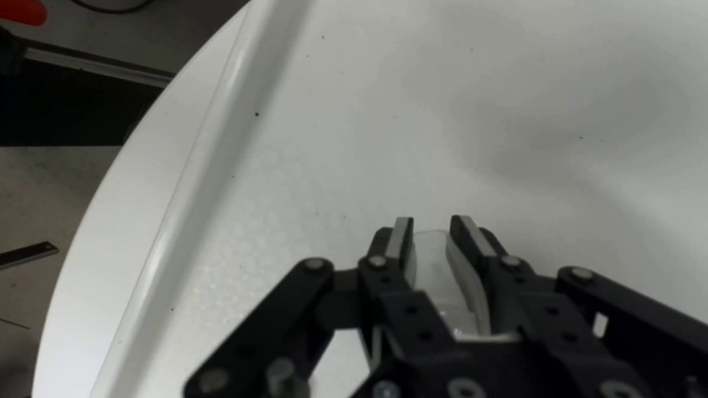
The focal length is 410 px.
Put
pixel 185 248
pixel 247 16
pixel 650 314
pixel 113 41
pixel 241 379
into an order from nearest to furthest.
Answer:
pixel 241 379 < pixel 650 314 < pixel 247 16 < pixel 185 248 < pixel 113 41

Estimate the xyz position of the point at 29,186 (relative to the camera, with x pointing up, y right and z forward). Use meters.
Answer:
(0.043, -0.977, 1.218)

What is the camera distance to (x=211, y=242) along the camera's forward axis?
0.819 ft

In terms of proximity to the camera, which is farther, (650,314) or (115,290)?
(115,290)

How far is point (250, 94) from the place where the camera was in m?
0.222

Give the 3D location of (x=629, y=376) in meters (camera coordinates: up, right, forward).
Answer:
(-0.032, 0.050, 0.073)

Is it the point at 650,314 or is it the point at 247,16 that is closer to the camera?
the point at 650,314

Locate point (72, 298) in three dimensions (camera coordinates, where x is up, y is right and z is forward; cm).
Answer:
(-6.8, -19.5, 28.0)

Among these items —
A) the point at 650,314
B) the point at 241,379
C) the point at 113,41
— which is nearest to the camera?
the point at 241,379

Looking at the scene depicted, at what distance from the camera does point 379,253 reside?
135mm

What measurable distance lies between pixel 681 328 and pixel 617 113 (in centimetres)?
14.2

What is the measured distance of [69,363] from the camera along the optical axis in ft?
0.943

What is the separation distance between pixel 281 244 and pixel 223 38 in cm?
12.5

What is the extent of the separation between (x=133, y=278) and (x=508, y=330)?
250 mm

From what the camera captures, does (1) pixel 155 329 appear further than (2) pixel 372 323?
Yes

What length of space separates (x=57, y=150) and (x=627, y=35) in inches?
55.38

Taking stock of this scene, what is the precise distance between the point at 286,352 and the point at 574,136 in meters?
0.186

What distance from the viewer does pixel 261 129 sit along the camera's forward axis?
0.235 m

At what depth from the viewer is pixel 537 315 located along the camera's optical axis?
93 millimetres

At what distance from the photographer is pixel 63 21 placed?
104.9 cm

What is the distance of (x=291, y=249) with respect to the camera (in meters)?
0.242

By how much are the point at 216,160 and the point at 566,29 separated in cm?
19.5

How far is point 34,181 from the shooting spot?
121.3 cm
